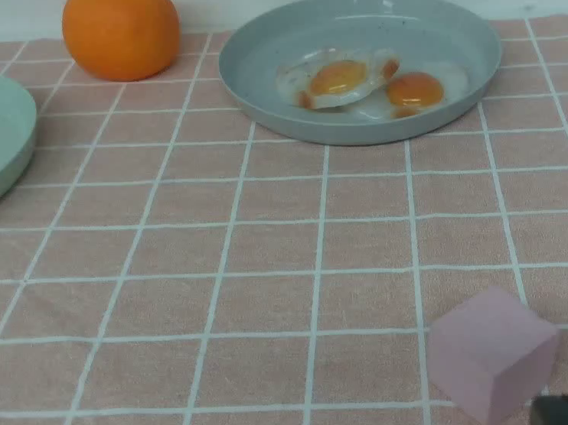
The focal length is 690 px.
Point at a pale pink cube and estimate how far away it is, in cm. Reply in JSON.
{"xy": [492, 342], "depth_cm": 25.4}
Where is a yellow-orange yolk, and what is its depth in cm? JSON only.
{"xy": [339, 75], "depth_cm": 44.1}
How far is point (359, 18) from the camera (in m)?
0.52
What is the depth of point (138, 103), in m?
0.47
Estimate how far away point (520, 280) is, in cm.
32.5
